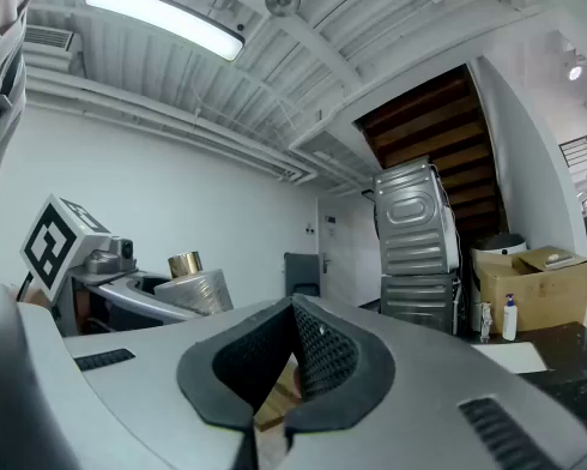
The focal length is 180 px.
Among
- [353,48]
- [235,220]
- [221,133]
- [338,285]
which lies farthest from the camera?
[338,285]

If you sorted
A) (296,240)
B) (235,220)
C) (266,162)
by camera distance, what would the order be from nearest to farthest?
(235,220) → (266,162) → (296,240)

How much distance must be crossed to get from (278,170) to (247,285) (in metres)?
1.639

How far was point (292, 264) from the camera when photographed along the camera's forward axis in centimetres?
233.7

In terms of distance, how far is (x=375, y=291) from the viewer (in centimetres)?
394.6

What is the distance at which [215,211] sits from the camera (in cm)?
194.3

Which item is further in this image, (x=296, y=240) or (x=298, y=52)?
(x=296, y=240)

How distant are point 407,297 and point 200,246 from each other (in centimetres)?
190.4

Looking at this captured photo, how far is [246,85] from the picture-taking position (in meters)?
1.375

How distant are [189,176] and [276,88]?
1328 millimetres

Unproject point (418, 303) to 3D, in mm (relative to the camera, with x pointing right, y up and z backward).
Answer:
(821, -477, -1051)

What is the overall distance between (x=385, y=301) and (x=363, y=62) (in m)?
1.963

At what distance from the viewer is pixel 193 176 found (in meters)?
1.811

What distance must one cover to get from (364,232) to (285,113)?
3133 mm

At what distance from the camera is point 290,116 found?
1816 mm

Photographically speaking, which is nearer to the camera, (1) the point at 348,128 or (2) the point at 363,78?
(2) the point at 363,78

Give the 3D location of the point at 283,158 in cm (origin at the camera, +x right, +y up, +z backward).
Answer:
(-12.6, 94.8, -212.4)

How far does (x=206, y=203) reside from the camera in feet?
6.192

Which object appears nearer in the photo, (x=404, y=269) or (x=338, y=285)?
(x=404, y=269)

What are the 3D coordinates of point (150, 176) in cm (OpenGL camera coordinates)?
(-148.2, 55.6, -150.5)

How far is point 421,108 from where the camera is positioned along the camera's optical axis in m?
1.286

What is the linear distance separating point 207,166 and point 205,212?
58.3 centimetres

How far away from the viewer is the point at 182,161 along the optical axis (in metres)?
1.737
